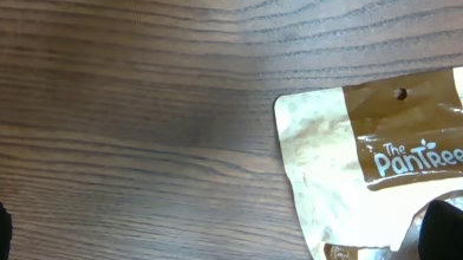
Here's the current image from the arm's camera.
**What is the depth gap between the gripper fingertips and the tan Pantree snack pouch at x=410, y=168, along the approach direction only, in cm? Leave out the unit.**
13.3

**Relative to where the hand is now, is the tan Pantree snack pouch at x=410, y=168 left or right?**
right

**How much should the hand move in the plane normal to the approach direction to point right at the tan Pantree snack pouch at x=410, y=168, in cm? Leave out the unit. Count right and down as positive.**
(13.3, 8.7)

